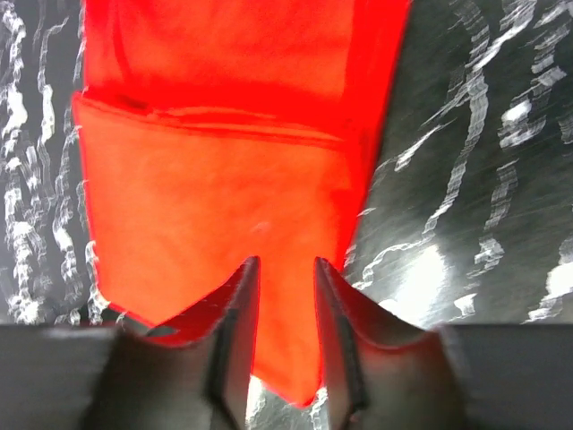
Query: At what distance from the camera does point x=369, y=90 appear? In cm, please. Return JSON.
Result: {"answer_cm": 18.9}
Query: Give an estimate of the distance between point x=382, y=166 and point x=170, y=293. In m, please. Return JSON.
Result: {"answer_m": 0.199}
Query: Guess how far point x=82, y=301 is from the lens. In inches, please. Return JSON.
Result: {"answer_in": 15.2}
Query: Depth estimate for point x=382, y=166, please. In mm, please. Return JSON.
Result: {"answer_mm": 203}
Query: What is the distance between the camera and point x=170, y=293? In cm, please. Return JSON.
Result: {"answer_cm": 29.0}
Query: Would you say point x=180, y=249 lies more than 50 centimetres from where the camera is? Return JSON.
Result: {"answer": false}
